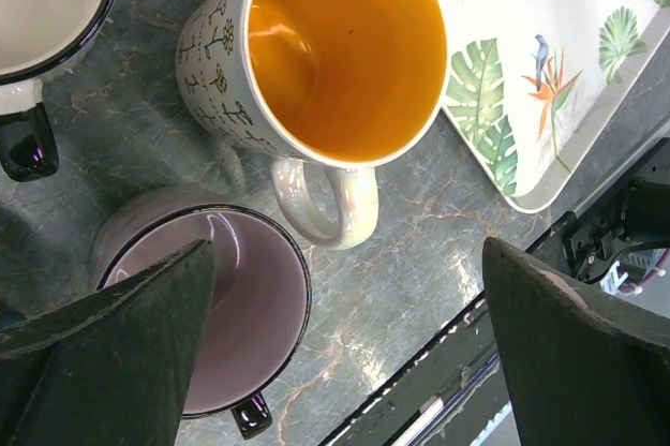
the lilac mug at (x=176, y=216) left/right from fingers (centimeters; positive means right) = -6.4
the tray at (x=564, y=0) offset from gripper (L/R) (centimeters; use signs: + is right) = 18.0
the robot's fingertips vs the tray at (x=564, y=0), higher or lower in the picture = lower
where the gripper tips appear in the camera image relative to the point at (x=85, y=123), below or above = below
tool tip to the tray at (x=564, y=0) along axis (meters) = 0.284
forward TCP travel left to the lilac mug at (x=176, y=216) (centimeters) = 2.3
